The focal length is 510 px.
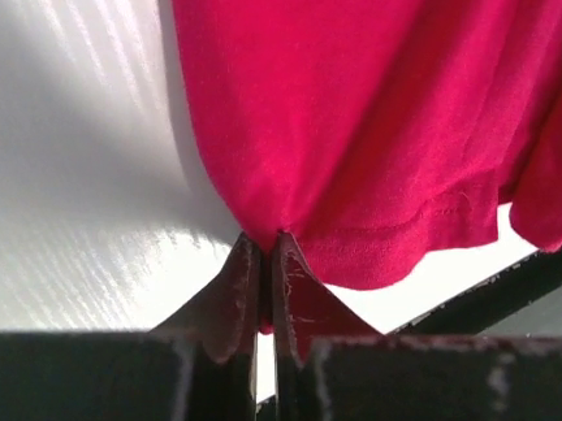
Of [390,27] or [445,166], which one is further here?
[445,166]

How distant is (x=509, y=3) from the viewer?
0.14m

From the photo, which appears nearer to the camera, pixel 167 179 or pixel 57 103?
pixel 57 103

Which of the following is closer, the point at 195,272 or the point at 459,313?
the point at 195,272

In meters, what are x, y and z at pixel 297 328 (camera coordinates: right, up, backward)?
(0.002, -0.018, -0.079)

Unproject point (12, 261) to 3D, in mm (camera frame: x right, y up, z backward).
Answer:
(-67, -13, -123)

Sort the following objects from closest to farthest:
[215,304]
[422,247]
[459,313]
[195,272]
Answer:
[215,304], [195,272], [422,247], [459,313]

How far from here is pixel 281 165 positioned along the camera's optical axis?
5.42 inches

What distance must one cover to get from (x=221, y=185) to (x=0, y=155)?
0.172ft

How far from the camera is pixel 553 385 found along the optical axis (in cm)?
3.1

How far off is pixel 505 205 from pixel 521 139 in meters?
0.04

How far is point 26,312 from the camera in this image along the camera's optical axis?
0.438 feet

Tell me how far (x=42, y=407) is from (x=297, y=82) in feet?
0.36

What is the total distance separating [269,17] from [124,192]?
56 mm

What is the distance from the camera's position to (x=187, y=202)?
13.5 centimetres

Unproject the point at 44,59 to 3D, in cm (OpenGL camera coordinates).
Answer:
(-4.8, 3.1, -9.8)

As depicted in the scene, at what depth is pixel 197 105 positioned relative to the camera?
0.12 m

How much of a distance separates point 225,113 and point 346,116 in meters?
0.04

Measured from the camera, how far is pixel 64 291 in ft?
0.44

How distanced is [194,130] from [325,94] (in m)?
0.04

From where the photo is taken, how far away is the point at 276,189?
141 millimetres

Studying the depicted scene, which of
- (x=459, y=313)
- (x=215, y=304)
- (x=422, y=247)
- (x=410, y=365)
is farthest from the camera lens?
(x=459, y=313)

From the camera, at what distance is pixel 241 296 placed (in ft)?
0.31
